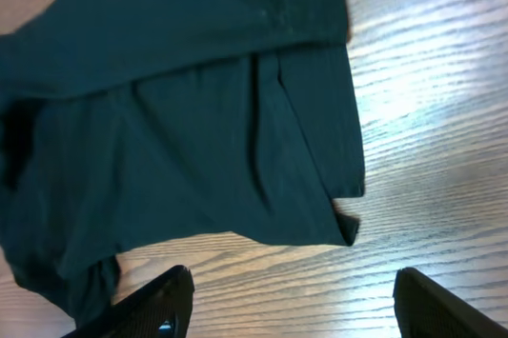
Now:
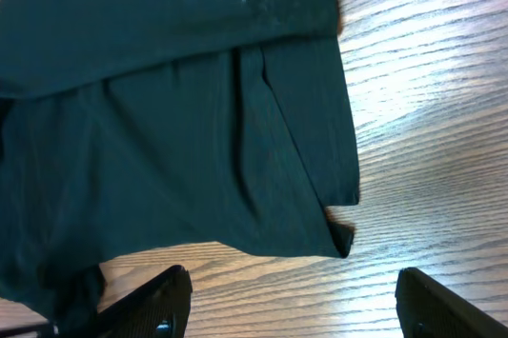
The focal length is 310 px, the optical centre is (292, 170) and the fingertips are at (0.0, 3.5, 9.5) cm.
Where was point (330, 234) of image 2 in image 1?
[337, 224]
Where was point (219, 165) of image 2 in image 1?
[236, 160]
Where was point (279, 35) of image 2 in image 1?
[295, 42]
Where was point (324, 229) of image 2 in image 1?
[331, 220]
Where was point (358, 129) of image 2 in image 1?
[364, 127]
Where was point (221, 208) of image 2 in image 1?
[236, 201]
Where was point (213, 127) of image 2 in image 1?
[231, 125]
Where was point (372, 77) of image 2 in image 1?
[377, 81]
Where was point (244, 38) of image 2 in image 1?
[263, 45]
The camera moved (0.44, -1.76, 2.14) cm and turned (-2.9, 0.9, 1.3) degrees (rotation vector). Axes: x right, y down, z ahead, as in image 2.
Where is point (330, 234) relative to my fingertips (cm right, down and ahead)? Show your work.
Same point in image 1: (337, 224)
Lens distortion: small
With the camera's turn undone = (337, 224) rotated by (2.9, -0.9, -1.3) degrees = (333, 207)
Parallax in y = 207 − 234 = -27 px
Pixels from centre = 207 − 170 = 37 px
Depth = (focal length × move down − pixels from centre × move ahead) ÷ parallax = (310 × (-1.76) − 37 × 2.14) ÷ (-27) = (-545.6 − 79.18) ÷ (-27) = -624.78 ÷ (-27) = 23.1 cm
Right of the camera = (x − centre x) × depth ÷ focal length = (330 − 292) × 23.1 ÷ 310 = 2.8 cm
Down from the camera = (y − centre y) × depth ÷ focal length = (234 − 170) × 23.1 ÷ 310 = 4.8 cm
From the fingertips = (right, down, depth) − fingertips = (2.8, 4.8, 23.1) − (0.0, 3.5, 9.5) = (2.8, 1.3, 13.6) cm
Between the fingers? no
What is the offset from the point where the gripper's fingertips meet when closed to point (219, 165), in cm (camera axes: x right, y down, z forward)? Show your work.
Same point in image 1: (236, 160)
Lens distortion: small
With the camera's turn undone = (236, 160) rotated by (2.9, -0.9, -1.3) degrees = (230, 146)
Parallax in y = 146 − 165 = -19 px
Pixels from centre = 146 − 170 = -24 px
Depth = (focal length × move down − pixels from centre × move ahead) ÷ parallax = (310 × (-1.76) − (-24) × 2.14) ÷ (-19) = (-545.6 − (-51.36)) ÷ (-19) = -494.24 ÷ (-19) = 26.0 cm
Right of the camera = (x − centre x) × depth ÷ focal length = (219 − 292) × 26.0 ÷ 310 = -6.1 cm
Down from the camera = (y − centre y) × depth ÷ focal length = (165 − 170) × 26.0 ÷ 310 = -0.4 cm
From the fingertips = (right, down, depth) − fingertips = (-6.1, -0.4, 26.0) − (0.0, 3.5, 9.5) = (-6.1, -3.9, 16.5) cm
Between the fingers? no
